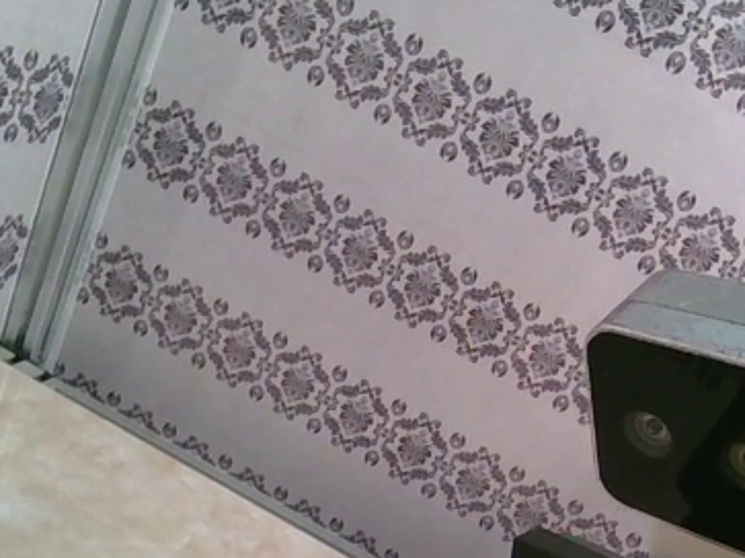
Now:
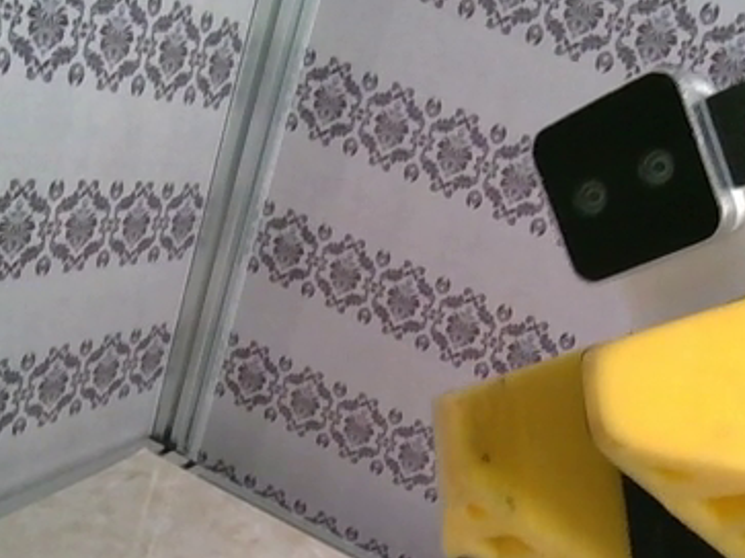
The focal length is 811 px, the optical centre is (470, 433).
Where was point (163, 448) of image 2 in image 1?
[13, 356]
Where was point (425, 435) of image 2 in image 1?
[312, 363]
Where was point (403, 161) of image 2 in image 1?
[307, 61]
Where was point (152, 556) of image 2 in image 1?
[0, 477]
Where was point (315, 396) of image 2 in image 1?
[192, 312]
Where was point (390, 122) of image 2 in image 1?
[296, 15]
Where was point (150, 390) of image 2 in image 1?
[1, 290]
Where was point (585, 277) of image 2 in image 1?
moved
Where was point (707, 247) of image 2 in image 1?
moved
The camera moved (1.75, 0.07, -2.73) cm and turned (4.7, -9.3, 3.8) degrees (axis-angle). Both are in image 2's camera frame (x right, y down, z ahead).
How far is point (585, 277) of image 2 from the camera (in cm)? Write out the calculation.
In image 1: it moved, so can't triangulate
Depth by eye ≈ 20.5 cm
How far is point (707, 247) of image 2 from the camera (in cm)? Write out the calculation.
In image 1: it moved, so can't triangulate
Depth by eye ≈ 19.2 cm
